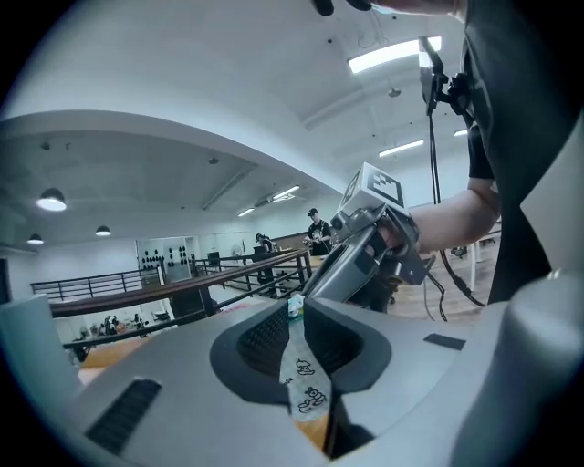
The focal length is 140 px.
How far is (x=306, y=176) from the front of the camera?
2170mm

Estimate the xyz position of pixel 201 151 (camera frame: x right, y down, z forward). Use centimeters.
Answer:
(-206.5, -180.1, 249.9)

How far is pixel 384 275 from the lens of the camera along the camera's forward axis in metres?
0.147

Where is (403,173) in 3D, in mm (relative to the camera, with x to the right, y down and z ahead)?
(3575, -1890, 3567)

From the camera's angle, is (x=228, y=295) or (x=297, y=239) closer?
(x=228, y=295)

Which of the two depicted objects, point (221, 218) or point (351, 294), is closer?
point (351, 294)

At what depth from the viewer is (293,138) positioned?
79.96 inches

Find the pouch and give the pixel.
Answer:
(298, 365)

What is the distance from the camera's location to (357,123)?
2451 millimetres

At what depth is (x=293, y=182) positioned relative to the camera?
202.78 inches

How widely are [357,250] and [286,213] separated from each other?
233.61 inches

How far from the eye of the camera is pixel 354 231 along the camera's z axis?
0.532 feet

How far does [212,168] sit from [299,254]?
3.398 metres

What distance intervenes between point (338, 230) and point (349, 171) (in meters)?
4.956

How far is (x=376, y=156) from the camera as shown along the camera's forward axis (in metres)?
3.631

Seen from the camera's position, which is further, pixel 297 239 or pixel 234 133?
pixel 297 239

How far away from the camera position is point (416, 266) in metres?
0.127

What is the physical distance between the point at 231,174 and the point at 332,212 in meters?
3.810
